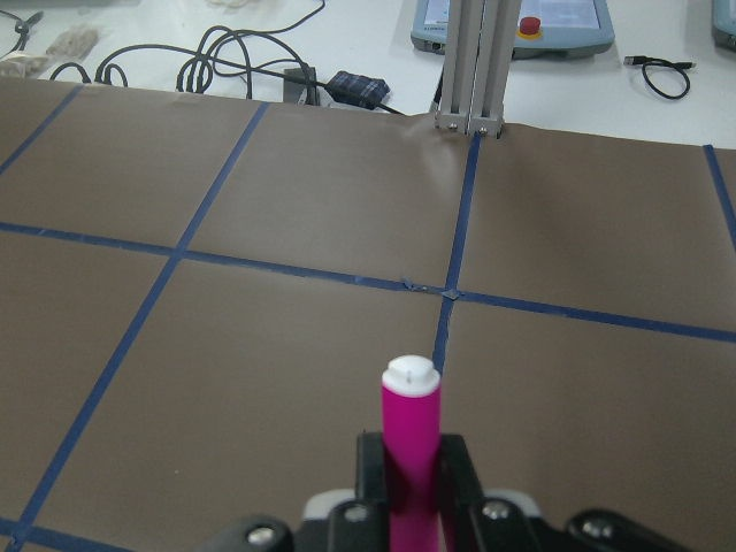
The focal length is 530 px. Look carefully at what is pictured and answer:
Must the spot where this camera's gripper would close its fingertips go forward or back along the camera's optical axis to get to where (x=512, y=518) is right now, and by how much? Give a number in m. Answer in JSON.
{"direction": "back", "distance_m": 0.049}

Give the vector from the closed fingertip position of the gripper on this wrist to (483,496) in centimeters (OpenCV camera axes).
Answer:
(1.4, -0.8, -3.9)

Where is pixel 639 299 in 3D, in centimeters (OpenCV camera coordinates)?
(22.1, 1.9, 43.7)

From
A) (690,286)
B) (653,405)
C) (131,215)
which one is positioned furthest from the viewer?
(131,215)

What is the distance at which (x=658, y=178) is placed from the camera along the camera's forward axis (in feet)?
1.724

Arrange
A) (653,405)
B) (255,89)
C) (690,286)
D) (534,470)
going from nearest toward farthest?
(534,470), (653,405), (690,286), (255,89)

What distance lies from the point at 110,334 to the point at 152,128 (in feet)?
0.897

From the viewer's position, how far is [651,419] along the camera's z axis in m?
0.374

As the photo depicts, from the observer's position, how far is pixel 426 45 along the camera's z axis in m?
0.793

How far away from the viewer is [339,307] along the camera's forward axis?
1.448 ft

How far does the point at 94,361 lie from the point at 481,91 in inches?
16.70

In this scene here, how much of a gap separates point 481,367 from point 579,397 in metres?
0.072

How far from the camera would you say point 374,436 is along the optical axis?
0.515 ft

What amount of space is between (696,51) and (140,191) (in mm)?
806

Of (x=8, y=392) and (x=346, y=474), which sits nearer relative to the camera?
(x=346, y=474)

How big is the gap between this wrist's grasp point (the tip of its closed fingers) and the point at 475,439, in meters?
0.224

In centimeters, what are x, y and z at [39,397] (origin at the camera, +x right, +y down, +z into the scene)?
(-24.7, 9.1, 39.9)

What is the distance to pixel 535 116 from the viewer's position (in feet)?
2.327

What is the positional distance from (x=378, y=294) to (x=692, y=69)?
0.640 metres

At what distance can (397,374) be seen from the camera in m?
0.139

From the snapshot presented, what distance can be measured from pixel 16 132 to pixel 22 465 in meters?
0.409

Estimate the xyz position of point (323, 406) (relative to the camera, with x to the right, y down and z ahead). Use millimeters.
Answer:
(-34, 94, 387)

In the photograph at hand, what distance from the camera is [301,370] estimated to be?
0.406 m

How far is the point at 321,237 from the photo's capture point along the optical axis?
0.490 meters

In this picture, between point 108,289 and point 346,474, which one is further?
point 108,289

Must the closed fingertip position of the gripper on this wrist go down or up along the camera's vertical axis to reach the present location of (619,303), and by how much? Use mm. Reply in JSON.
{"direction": "up", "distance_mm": 36}

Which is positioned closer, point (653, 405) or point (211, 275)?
point (653, 405)
